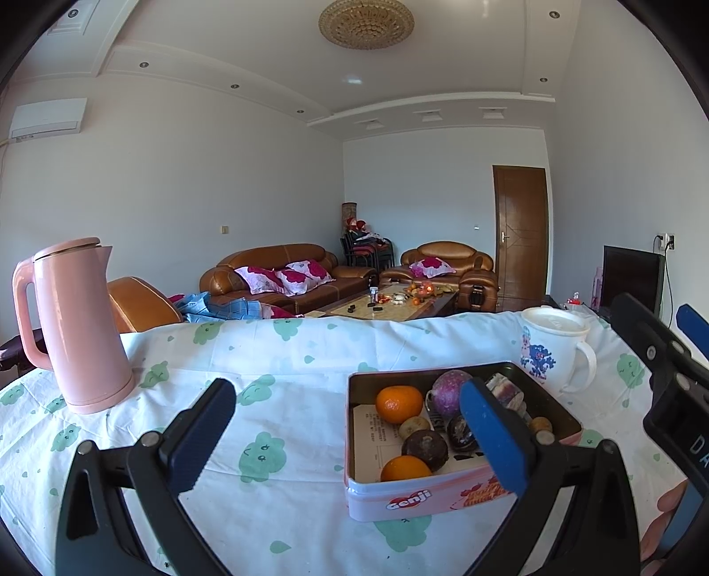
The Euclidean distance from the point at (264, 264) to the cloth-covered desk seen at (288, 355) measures 9 feet.
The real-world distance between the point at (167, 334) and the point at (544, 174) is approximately 16 feet.
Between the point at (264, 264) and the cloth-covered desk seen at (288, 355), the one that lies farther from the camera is the point at (264, 264).
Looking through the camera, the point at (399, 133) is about 13 feet away.
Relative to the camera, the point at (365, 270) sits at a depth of 12 feet.
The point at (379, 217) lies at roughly 15 feet from the camera.
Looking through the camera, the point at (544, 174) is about 10 feet away.
